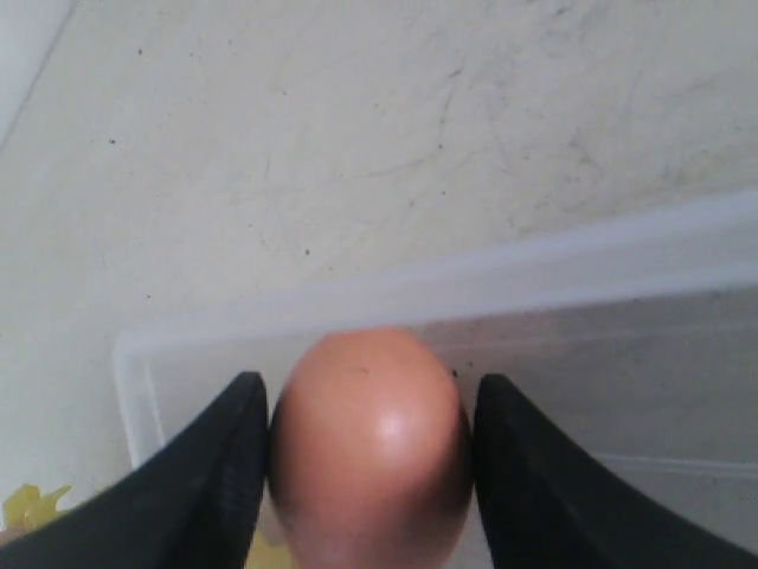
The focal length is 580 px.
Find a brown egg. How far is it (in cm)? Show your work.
Position in the image: (370, 483)
Edges: (271, 448), (469, 448)
Size in the image = 469 - 271 = 198 px
Real size ≈ 3.7 cm
Depth = focal length · real size / size in the image = 580 · 3.7 / 198 = 10.8 cm
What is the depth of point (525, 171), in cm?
11.6
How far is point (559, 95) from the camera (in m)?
0.110
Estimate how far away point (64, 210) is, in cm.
27.9
